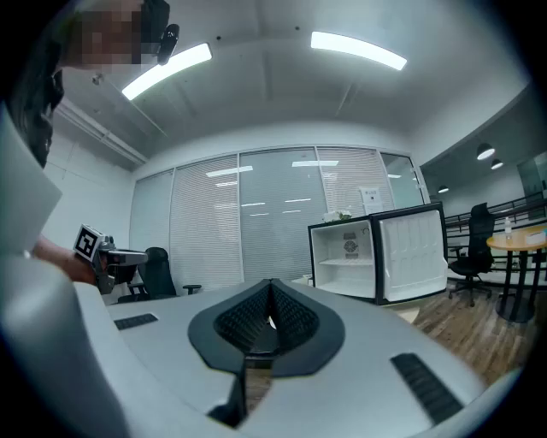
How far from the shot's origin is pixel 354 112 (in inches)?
70.82

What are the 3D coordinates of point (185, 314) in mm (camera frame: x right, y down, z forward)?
(-44, 48, 49)

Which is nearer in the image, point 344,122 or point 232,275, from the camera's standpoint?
point 232,275

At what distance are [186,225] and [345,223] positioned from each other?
1851mm

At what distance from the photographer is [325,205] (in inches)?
61.10

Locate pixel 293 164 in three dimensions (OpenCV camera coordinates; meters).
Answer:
(0.276, -0.731, 1.674)

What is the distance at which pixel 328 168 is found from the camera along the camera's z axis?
64.91 inches

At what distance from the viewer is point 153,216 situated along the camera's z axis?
166.3 centimetres

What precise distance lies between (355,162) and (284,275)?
1.884m

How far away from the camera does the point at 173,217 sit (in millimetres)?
1632

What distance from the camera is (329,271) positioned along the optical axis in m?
0.889

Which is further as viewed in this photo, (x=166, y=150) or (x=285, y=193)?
(x=166, y=150)

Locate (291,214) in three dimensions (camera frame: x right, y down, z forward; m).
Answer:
(0.216, -0.050, 1.559)

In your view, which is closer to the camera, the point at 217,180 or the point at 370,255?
the point at 370,255

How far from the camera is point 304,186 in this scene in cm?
161.3

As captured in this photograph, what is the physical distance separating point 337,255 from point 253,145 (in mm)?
1751

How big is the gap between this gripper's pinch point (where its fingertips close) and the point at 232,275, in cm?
156.0

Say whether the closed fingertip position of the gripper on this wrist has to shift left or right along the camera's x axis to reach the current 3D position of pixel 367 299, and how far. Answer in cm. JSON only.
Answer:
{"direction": "right", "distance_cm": 51.5}

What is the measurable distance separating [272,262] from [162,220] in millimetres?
1760

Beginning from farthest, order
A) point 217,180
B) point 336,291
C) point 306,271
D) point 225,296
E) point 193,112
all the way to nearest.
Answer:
point 193,112, point 217,180, point 306,271, point 336,291, point 225,296

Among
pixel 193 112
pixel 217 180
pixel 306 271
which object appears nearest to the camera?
pixel 306 271

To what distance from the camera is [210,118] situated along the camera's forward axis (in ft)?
6.214

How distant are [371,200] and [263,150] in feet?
5.430

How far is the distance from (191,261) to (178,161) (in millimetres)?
1635

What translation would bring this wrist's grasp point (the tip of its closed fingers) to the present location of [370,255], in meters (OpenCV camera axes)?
(0.647, 0.190, 0.613)

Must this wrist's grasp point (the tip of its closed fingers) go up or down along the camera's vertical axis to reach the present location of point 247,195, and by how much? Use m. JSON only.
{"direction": "up", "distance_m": 0.347}

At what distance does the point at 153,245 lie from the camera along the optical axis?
1.573 m
